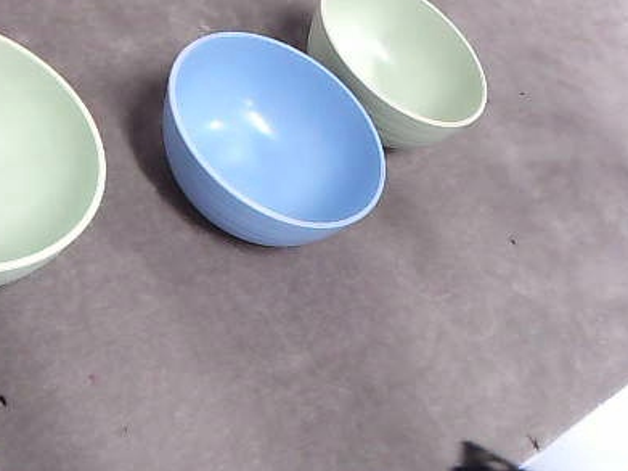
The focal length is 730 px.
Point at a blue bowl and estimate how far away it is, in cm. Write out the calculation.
Location: (272, 145)
Edge pixels: (215, 34), (317, 238)
Apparent size = sqrt((317 - 215)^2 + (238 - 34)^2) = 228 px
Physical size: about 13.5 cm
Distance from the camera = focal length * physical size / apparent size = 730 * 13.5 / 228 = 43.2 cm
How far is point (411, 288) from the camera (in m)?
0.48
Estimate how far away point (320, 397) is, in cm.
40.4
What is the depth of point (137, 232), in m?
0.41
